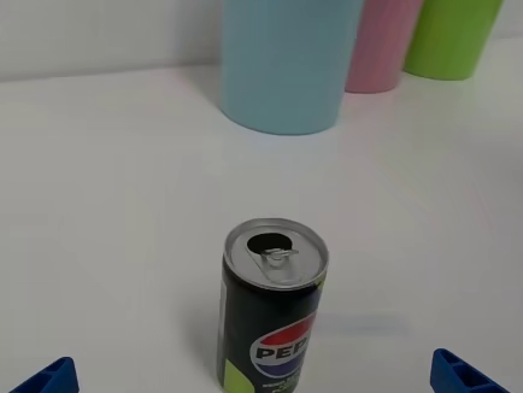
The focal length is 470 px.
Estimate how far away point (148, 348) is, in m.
0.31
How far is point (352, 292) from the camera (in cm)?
36.1
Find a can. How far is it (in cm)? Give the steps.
Pixel: (272, 316)
Edge pixels: (220, 310), (315, 316)
Size in the image = √((315 − 220)² + (316 − 310)²) = 95 px
True size ≈ 5.0 cm
Distance = focal length × true size ÷ size in the image = 470 × 5.0 ÷ 95 = 24.7 cm
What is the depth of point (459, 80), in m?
0.74
